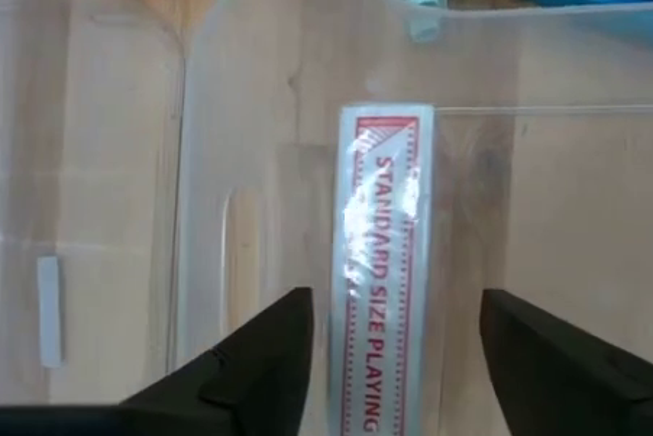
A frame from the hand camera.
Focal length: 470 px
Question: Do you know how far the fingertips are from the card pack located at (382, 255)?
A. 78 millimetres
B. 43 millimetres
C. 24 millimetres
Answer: C

